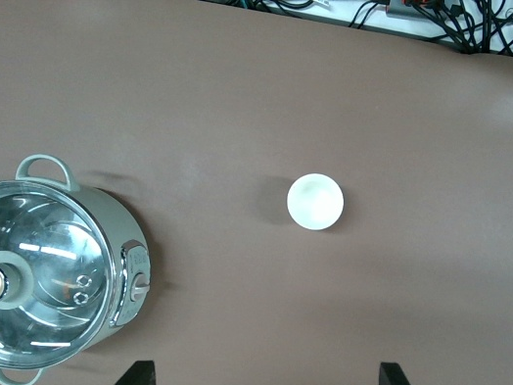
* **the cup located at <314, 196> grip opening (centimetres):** 7.7
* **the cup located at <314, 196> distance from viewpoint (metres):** 0.528
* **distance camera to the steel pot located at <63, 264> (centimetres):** 55.2
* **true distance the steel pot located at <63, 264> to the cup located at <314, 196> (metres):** 0.380
